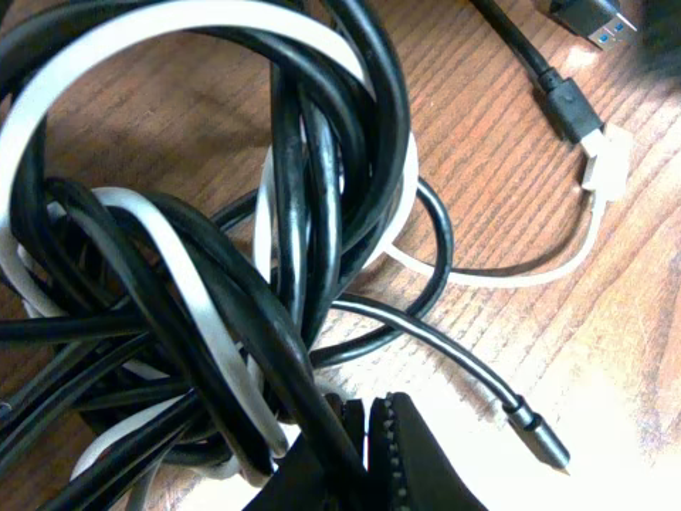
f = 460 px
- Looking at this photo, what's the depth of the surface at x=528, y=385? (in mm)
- around 151 mm
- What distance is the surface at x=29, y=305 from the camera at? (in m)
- around 0.096 m
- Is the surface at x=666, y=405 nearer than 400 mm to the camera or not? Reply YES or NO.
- YES
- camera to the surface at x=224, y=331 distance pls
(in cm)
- around 7.3 cm
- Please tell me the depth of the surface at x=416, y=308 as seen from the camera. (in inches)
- around 5.3 in
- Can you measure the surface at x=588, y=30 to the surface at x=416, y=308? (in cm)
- around 12.4 cm
